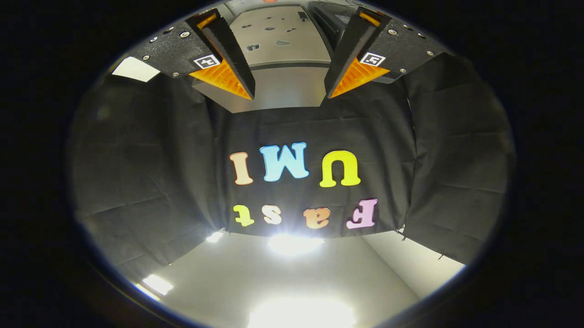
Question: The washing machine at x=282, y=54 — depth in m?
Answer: roughly 0.290 metres

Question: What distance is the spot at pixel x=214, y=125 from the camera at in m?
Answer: roughly 1.095 metres

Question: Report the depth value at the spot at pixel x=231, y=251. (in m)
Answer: roughly 2.354 metres

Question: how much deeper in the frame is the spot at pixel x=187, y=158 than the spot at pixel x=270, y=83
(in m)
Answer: roughly 0.522 metres

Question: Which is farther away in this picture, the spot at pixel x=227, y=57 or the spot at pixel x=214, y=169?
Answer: the spot at pixel x=214, y=169

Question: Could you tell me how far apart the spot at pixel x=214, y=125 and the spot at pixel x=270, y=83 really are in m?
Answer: roughly 0.920 metres

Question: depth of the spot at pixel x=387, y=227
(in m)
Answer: roughly 1.056 metres

